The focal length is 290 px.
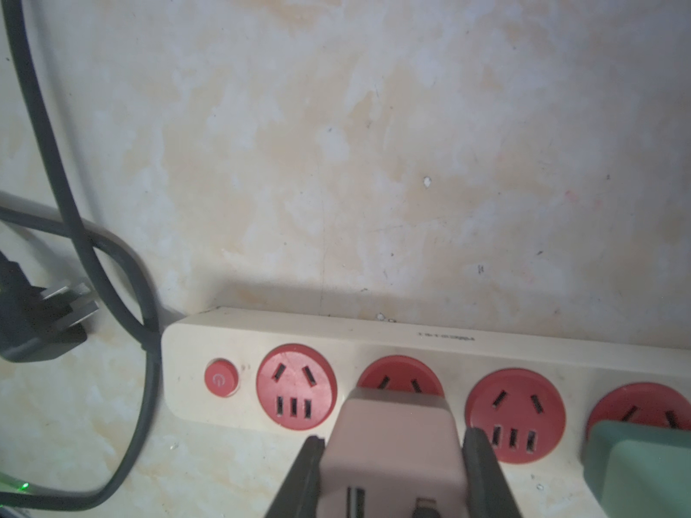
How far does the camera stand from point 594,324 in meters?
0.110

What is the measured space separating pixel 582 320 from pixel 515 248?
0.127ft

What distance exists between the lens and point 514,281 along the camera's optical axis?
0.115 m

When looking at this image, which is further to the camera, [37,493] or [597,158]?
[37,493]

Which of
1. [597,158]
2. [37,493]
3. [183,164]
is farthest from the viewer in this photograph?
[37,493]

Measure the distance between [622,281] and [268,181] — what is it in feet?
0.493

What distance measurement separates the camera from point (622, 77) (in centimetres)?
10.1

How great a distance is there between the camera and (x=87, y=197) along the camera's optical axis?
15.3 centimetres

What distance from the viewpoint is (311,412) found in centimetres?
10.9

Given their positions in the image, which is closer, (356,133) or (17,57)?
(356,133)

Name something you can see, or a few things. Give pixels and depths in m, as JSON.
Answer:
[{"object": "green adapter", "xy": [672, 466], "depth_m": 0.070}, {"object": "pink adapter", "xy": [396, 422], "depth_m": 0.083}, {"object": "small red-orange button", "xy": [222, 379], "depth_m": 0.116}]

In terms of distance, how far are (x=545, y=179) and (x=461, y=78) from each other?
0.049m

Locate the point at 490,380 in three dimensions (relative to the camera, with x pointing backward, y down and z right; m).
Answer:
(-0.092, 0.038, 0.049)

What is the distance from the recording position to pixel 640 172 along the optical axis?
102mm

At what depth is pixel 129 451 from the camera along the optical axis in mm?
163

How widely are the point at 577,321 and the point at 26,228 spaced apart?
26.5 centimetres

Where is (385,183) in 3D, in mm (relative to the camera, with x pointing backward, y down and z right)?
(-122, -29, 17)

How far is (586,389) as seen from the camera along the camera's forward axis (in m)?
0.091
